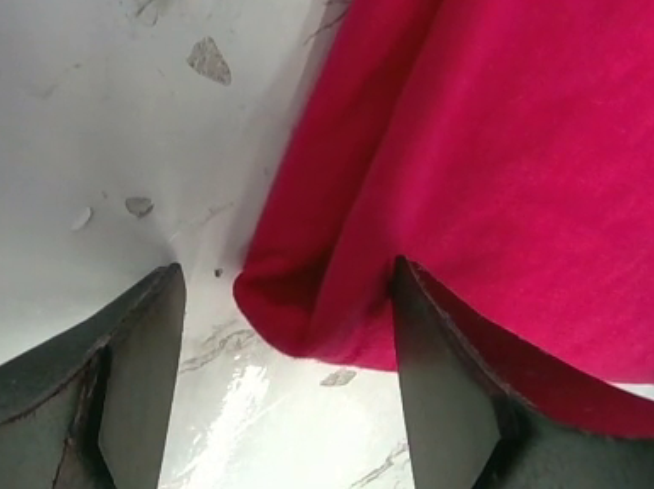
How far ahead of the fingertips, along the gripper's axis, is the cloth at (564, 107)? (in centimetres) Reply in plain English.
To be level with the cloth at (564, 107), the gripper must still advance 2.8 cm.
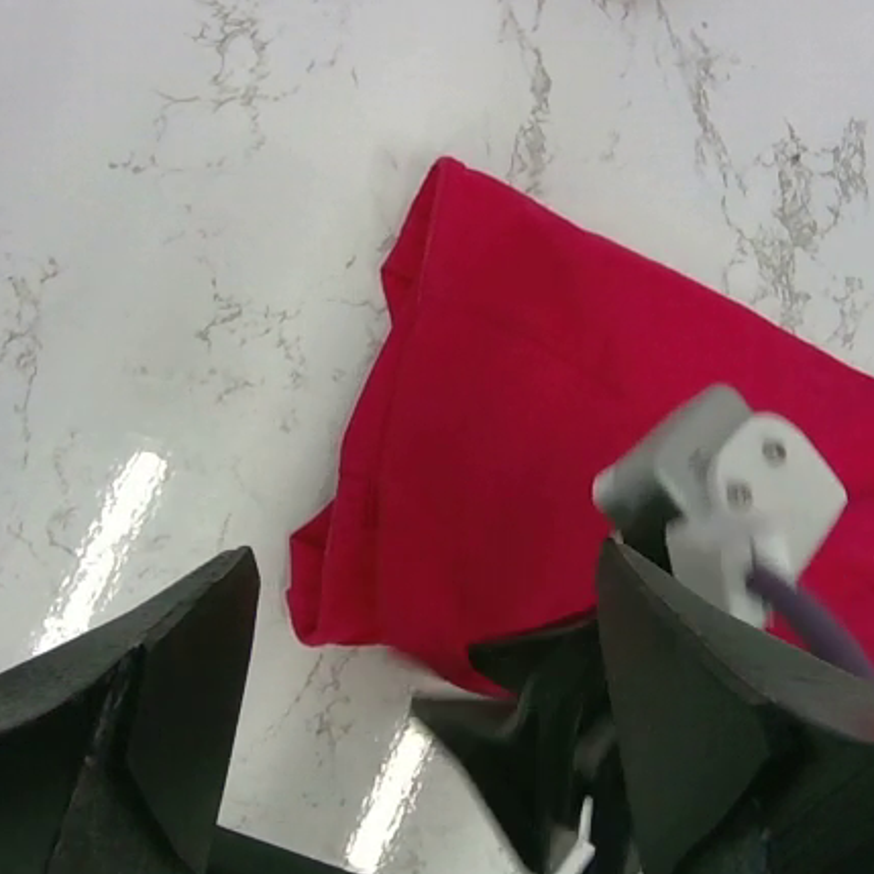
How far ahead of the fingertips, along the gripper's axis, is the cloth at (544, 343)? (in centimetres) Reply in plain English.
To be level with the cloth at (544, 343), the gripper must still advance 21.4 cm.
